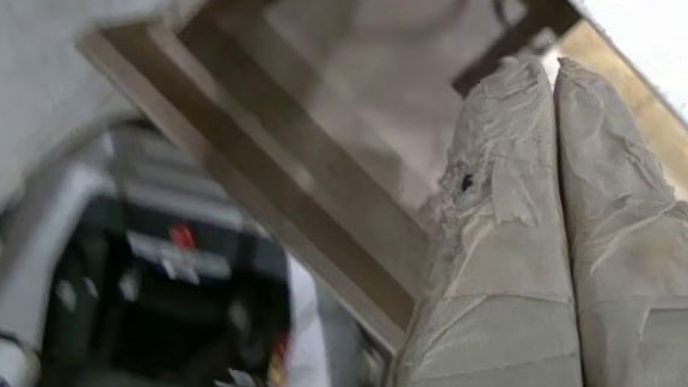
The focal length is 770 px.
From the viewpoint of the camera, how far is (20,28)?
4.059 ft

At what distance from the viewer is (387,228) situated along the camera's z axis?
877mm

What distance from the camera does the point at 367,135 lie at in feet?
3.00

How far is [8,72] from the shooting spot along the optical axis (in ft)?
4.13

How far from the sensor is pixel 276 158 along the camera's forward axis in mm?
823

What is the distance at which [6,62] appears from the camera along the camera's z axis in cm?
125.7
